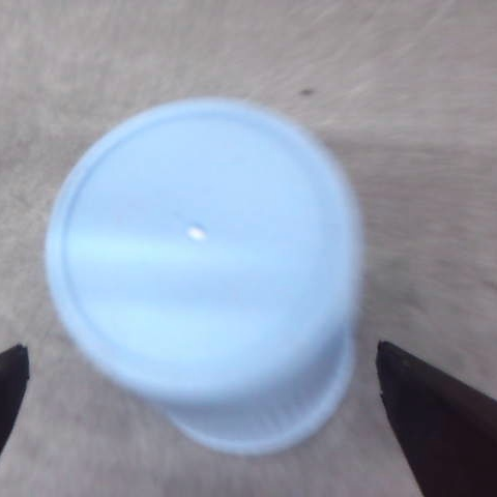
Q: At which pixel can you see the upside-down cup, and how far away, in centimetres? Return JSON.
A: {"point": [203, 275], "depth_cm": 8.0}
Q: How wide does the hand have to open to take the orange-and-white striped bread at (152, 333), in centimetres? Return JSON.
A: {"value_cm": null}
